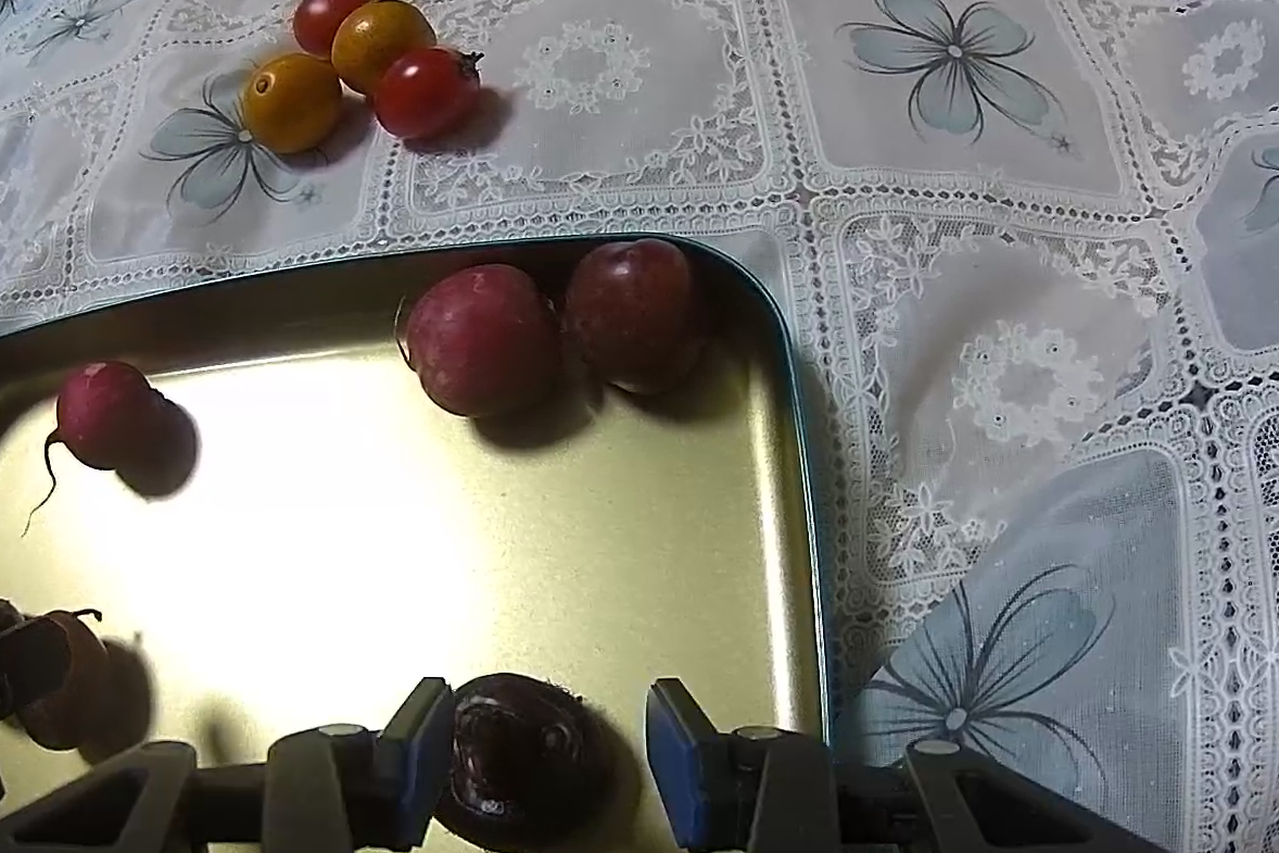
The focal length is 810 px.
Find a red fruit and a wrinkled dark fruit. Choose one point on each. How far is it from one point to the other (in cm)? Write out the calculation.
Red fruit: pixel (479, 337), depth ≈ 20.6 cm
Wrinkled dark fruit: pixel (533, 769), depth ≈ 17.5 cm
Gap in the image plane ≈ 10.4 cm
Depth gap = 20.6 - 17.5 = 3.1 cm
Total distance = sqrt(gap in the image plane^2 + depth gap^2) = sqrt(10.4^2 + 3.1^2) = 10.9 cm
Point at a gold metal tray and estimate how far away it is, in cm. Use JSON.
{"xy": [352, 543], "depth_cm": 22.8}
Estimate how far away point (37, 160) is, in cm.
28.9
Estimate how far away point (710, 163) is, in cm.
23.6
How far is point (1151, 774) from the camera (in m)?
0.113
